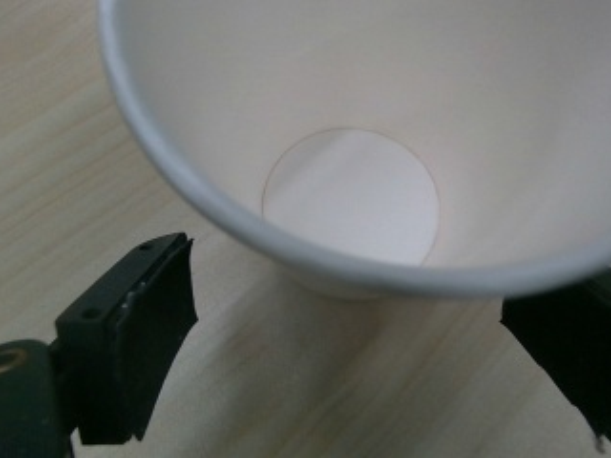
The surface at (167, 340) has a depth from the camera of 80 millimeters.
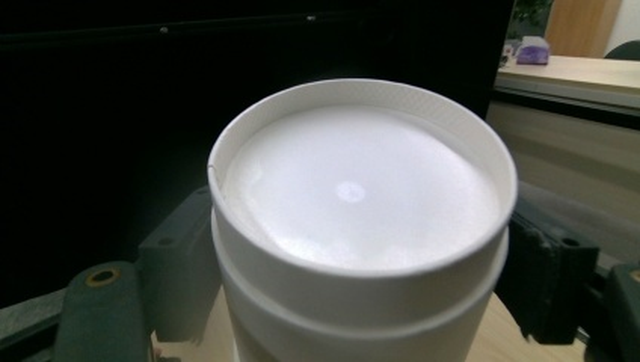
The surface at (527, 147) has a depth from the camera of 1478 millimeters.
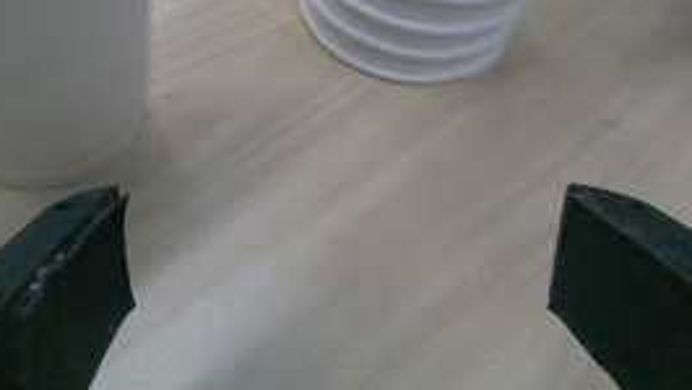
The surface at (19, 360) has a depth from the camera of 62 millimeters.
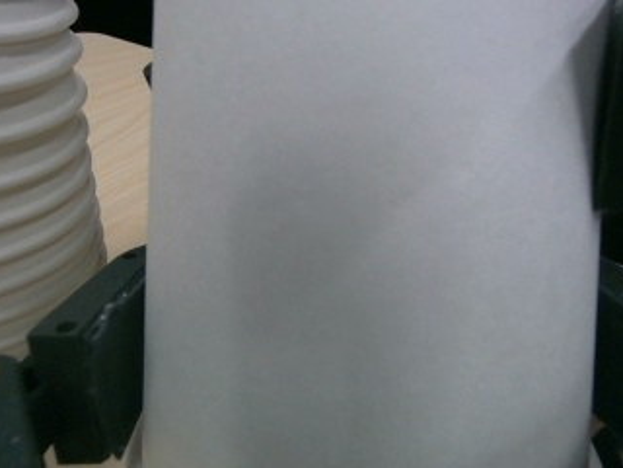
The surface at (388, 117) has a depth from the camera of 50 millimeters.
